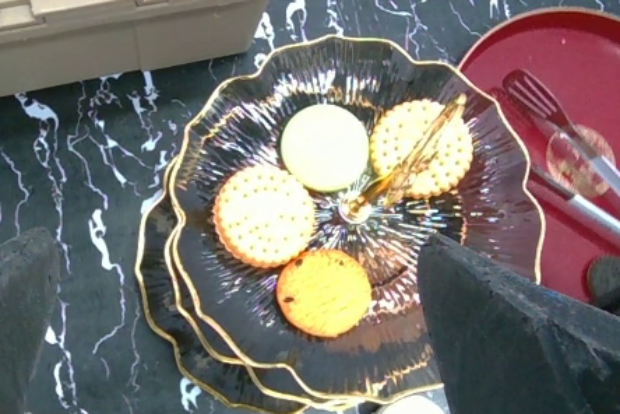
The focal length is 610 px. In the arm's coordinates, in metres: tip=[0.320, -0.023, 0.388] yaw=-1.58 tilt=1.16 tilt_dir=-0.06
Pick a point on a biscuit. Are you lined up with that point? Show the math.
Biscuit: pixel (261, 202)
Where the gripper would land, going straight down: (203, 283)
Gap right in the picture: about 0.027 m
Gap up in the picture: about 0.038 m
Picture right, in the arm's axes = (cos(yaw), sin(yaw)) = (cos(-1.58), sin(-1.58)) = (-0.009, -1.000)
Picture up, in the arm's axes = (-sin(yaw), cos(yaw)) = (1.000, -0.009)
Move = gap right * picture right + gap up * picture up = 0.027 * (-0.009, -1.000) + 0.038 * (1.000, -0.009) = (0.038, -0.027) m
Goal = tip + move = (0.320, -0.023) + (0.038, -0.027) = (0.358, -0.050) m
Distance to move = sqrt(0.038^2 + (-0.027)^2) = 0.047 m
Lined up (within 0.02 m)? 0.047 >= 0.02, so no
